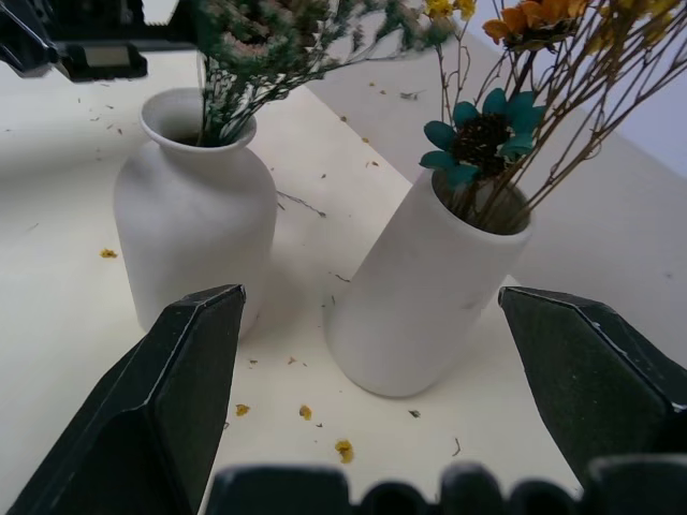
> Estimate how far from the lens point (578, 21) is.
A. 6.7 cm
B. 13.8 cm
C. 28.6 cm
B.
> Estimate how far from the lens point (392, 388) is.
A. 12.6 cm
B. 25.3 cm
B.
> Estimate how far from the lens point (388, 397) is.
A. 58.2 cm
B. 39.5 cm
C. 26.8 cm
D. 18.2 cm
C.
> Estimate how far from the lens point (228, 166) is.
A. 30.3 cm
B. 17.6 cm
B.
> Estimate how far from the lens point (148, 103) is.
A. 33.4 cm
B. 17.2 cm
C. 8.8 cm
B.
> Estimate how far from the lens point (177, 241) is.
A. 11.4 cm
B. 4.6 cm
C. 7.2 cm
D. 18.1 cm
D.
